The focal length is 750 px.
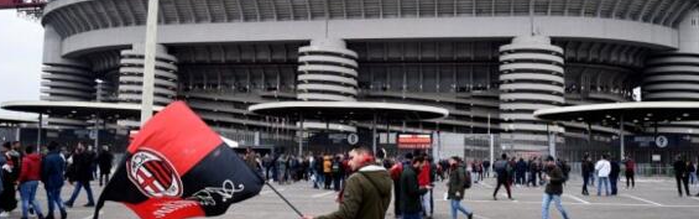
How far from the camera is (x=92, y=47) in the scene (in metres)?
73.6

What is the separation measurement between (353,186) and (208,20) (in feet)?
209

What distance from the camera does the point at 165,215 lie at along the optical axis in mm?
6304

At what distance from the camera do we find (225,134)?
54157 mm

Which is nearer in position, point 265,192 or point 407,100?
point 265,192

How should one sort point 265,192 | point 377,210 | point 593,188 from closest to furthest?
1. point 377,210
2. point 265,192
3. point 593,188

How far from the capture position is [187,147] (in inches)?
239

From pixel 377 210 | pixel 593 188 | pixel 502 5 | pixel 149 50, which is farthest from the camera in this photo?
pixel 502 5

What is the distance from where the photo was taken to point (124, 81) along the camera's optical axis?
7066cm

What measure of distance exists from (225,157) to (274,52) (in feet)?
216

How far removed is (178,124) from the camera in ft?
19.9

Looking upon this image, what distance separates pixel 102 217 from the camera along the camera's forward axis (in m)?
15.1

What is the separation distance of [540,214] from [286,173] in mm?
17678

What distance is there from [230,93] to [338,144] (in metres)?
33.3

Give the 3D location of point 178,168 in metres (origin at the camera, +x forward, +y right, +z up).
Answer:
(6.12, -1.39, -0.48)

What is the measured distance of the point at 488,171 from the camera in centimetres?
4530

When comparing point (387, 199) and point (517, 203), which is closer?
point (387, 199)

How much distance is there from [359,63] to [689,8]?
30181mm

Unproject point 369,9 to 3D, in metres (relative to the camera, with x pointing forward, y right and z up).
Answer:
(63.19, 1.68, 8.48)

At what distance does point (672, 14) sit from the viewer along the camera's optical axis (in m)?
65.6

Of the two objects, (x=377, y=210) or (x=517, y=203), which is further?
(x=517, y=203)

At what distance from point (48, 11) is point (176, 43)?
1617cm

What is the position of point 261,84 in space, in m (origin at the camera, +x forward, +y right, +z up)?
(76.49, -8.97, 2.53)
